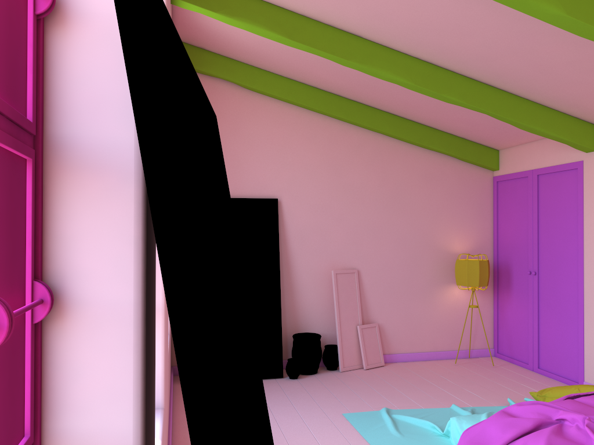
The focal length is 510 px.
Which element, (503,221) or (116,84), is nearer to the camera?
(116,84)

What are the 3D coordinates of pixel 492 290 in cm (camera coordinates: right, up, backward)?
(280, -88, -736)

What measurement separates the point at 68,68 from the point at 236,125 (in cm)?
560

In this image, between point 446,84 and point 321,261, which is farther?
point 321,261

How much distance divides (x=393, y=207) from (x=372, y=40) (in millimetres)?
2636

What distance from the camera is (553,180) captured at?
624 cm

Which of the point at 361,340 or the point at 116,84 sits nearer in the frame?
the point at 116,84

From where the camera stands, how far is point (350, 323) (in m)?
6.68

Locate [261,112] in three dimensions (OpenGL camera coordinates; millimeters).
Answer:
(-460, 1500, -6626)

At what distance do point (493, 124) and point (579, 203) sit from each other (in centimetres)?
136

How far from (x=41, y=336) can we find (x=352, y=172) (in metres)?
6.08

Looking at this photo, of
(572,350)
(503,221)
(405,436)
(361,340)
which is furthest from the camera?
(503,221)

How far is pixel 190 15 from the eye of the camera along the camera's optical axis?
215 inches

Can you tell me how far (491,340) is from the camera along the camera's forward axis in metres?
7.35

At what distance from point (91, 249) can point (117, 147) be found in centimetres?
22

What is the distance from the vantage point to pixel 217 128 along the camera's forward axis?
1.91m

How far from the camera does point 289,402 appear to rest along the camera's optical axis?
210 inches

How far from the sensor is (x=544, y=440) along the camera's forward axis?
3366mm

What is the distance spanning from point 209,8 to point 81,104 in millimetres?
3987

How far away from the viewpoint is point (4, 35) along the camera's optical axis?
85 cm

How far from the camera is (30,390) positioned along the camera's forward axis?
98cm

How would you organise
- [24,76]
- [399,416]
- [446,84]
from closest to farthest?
[24,76] → [399,416] → [446,84]

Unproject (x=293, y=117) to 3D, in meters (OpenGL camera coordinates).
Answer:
(-0.04, 1.45, -6.72)
